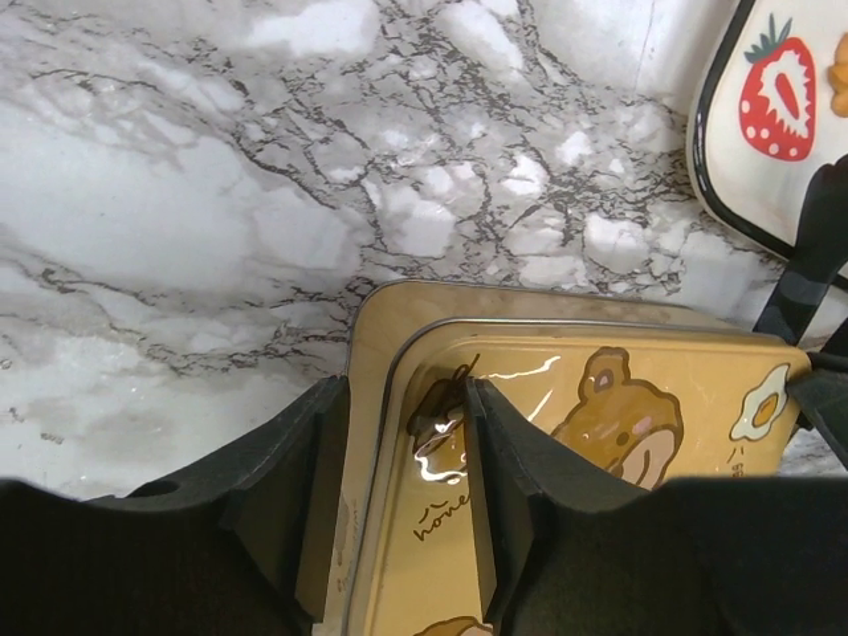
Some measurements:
Question: Say whether the strawberry tray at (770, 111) is less than 6 in from the pincer tips.
Answer: No.

